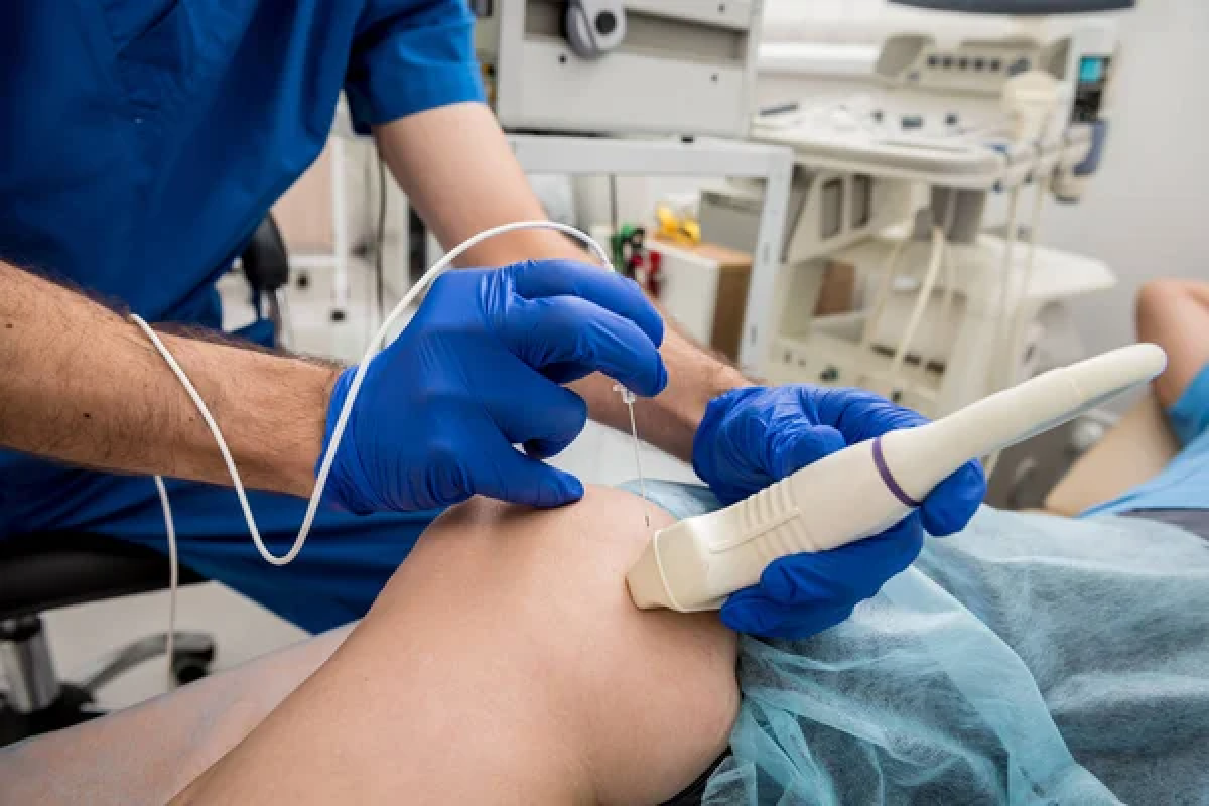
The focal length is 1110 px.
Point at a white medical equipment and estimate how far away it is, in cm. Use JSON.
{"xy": [865, 486], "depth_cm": 45.5}
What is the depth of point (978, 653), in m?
0.511
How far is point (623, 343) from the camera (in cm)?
52.0
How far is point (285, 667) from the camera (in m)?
0.629
